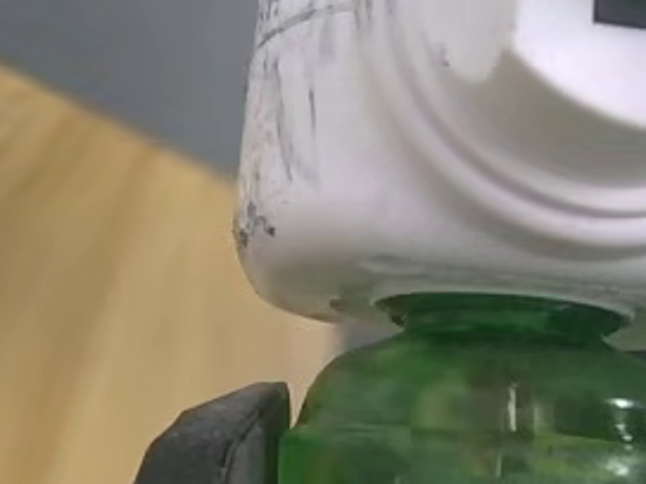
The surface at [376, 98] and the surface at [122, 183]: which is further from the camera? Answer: surface at [122, 183]
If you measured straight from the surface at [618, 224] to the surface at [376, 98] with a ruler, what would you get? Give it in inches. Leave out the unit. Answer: 0.9
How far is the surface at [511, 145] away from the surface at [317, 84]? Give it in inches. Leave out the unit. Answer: 0.8
